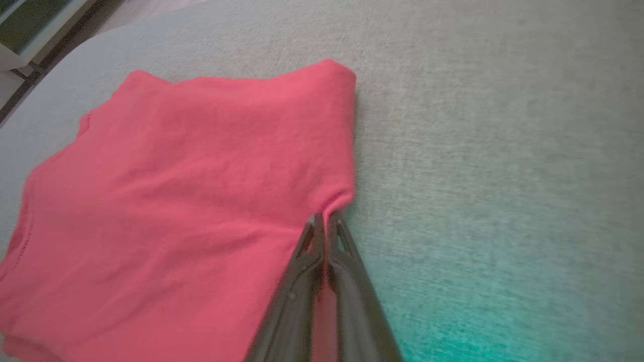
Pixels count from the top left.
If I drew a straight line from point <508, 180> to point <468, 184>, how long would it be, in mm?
Somewhere around 15 mm.

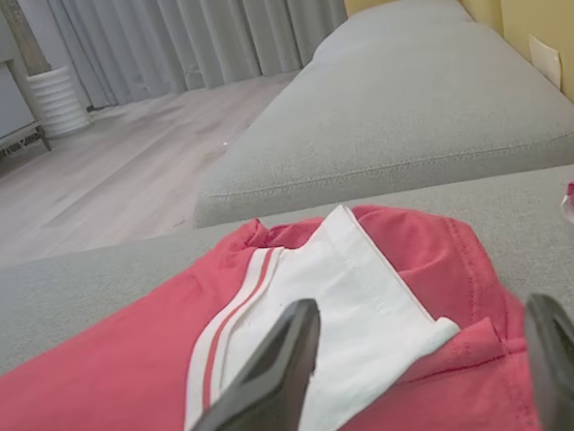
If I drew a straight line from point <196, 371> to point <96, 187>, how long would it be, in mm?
Somewhere around 2139 mm.

